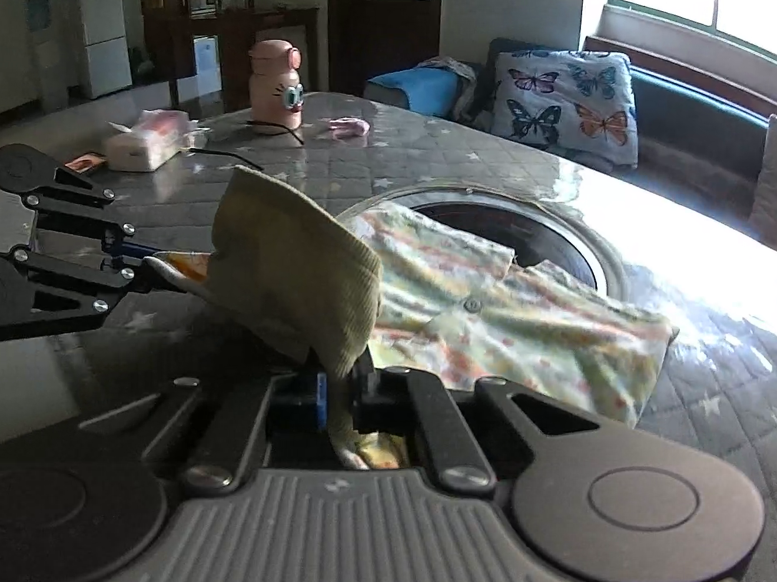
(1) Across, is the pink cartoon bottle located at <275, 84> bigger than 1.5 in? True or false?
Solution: True
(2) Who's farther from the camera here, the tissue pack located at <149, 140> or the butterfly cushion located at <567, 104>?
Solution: butterfly cushion
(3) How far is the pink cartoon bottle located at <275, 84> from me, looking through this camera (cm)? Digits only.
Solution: 65.5
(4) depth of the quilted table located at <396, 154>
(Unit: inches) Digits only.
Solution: 24.4
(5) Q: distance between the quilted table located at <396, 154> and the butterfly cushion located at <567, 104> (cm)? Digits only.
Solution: 122.8
